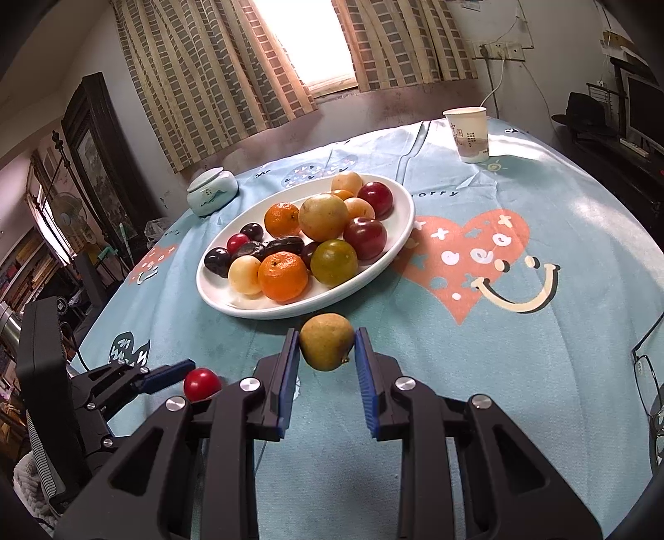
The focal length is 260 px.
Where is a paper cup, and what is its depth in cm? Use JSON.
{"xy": [469, 122], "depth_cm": 28.4}
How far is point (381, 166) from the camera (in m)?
0.401
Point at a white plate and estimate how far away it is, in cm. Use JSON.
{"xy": [215, 289], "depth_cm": 25.9}
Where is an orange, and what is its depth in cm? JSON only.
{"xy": [282, 272], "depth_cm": 21.3}
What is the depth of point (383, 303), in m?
0.198
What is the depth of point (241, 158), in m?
1.170
